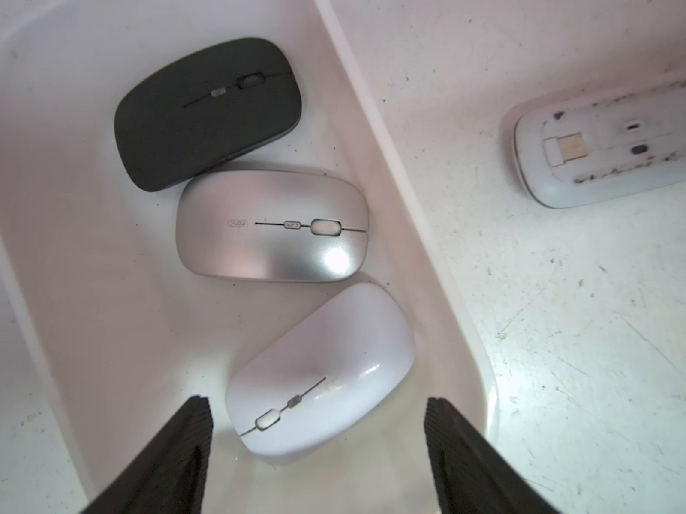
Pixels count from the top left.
After an up-down flip of the picture, where would the upturned white mouse seen at 628,146 sit relative to the black mouse seen at 209,112: left or right?
right
Which side edge, left or right, would the black mouse seen at 209,112 leave the frame through if it took the longest horizontal path out?
right
Is it wrong to say that the silver mouse seen at 271,226 sits left of the upturned white mouse seen at 628,146 from the camera's point of view?
no
